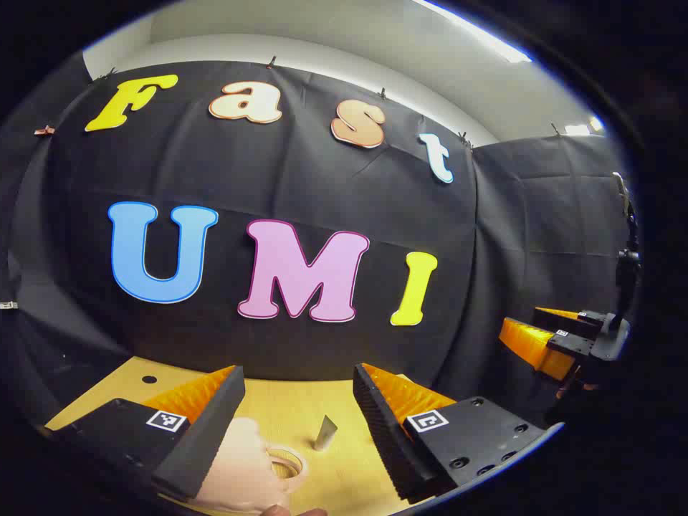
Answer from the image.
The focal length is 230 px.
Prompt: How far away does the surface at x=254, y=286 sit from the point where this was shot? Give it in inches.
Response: 22.0

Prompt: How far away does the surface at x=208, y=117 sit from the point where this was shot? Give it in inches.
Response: 18.5

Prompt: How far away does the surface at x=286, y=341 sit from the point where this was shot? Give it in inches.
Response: 23.6

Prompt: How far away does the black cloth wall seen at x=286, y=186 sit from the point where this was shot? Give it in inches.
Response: 22.5

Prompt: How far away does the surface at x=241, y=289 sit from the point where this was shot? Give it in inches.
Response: 21.4

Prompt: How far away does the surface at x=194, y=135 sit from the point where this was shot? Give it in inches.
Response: 18.1

